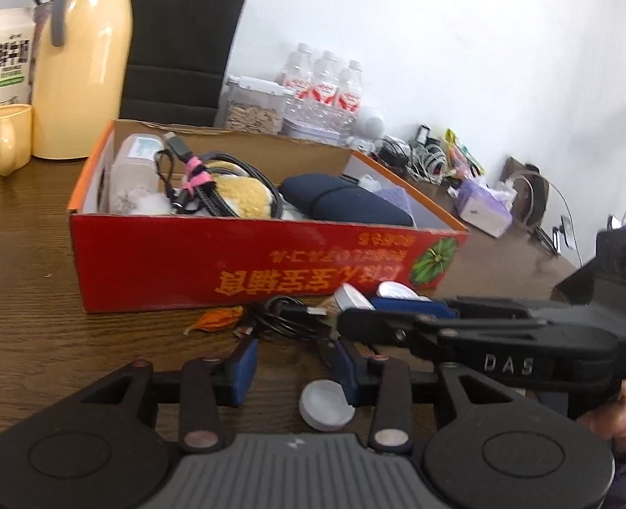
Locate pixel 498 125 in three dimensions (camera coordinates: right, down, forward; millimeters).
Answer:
(668, -464, 959)

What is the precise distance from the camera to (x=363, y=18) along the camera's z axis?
60.6 cm

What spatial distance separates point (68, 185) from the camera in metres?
0.282

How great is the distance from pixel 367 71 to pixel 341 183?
0.540m

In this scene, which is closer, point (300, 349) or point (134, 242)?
point (134, 242)

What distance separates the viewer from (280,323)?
202mm

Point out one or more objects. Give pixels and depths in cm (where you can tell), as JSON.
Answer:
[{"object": "red cardboard box", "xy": [256, 267], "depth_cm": 20.2}, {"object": "small white plastic cap", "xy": [327, 410], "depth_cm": 16.2}, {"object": "dark wooden table", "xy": [8, 287]}]

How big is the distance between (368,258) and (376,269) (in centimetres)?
1.7

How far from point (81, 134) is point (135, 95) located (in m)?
0.160

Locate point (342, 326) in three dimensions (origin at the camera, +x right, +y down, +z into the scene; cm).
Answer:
(1.6, 4.0, 17.6)

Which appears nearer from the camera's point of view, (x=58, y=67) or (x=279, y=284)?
(x=279, y=284)

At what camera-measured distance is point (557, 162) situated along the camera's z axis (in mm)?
1259

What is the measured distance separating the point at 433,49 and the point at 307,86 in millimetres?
406

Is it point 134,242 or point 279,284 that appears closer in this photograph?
point 134,242

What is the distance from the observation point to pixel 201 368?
0.291ft

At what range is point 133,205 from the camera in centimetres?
21.0

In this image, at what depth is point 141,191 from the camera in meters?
0.216

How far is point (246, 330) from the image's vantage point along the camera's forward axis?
195 mm
